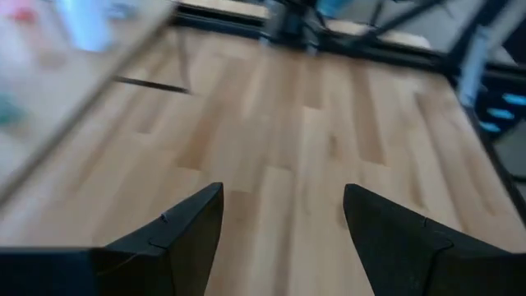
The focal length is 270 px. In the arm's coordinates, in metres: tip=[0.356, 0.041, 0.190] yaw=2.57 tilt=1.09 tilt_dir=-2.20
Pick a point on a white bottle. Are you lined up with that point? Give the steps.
White bottle: at (86, 24)
Spot straight below the gripper: below the image
Gap right in the image ≈ -0.171 m
Gap up in the image ≈ 0.187 m
Image right, in the arm's axes = (cos(yaw), sin(yaw)) = (cos(2.57), sin(2.57)) = (-0.841, 0.541)
Image up, in the arm's axes = (-sin(yaw), cos(yaw)) = (-0.541, -0.841)
Move = gap right × image right + gap up × image up = -0.171 × (-0.841, 0.541) + 0.187 × (-0.541, -0.841) = (0.043, -0.250) m
Target = tip + move = (0.356, 0.041) + (0.043, -0.250) = (0.399, -0.209) m
Distance to move = √(0.043² + (-0.250)²) = 0.254 m
Lined up (within 0.02 m)? 0.254 ≥ 0.02, so no
